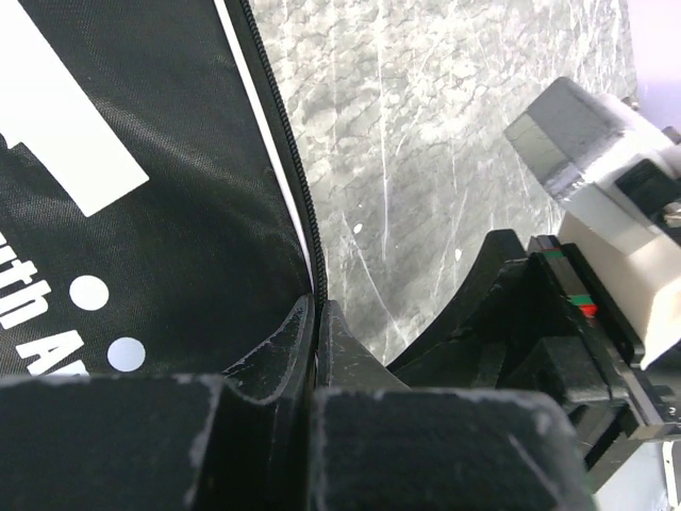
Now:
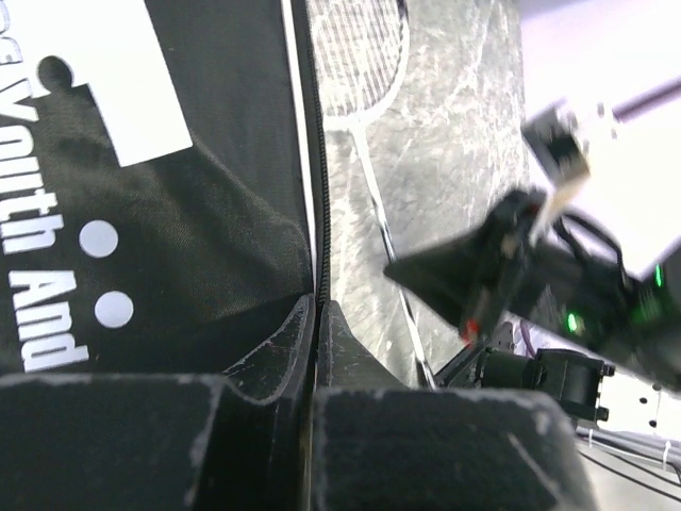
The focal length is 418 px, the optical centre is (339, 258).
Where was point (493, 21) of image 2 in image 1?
out of view
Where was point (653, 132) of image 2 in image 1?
out of view
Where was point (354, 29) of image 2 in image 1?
out of view
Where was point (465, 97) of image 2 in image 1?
out of view
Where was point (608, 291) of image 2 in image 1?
out of view
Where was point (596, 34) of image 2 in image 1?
out of view
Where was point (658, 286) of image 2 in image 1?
out of view
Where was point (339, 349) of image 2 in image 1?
on the gripper
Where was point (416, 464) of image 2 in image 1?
on the gripper
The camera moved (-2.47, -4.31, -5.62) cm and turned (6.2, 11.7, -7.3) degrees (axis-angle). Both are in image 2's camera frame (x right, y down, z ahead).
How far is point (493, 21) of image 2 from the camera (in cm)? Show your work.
Match in image 1: out of view, so can't triangulate
Estimated depth ≈ 55.7 cm
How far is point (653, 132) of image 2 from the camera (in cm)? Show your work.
Match in image 1: out of view, so can't triangulate
Estimated depth ≈ 58.8 cm
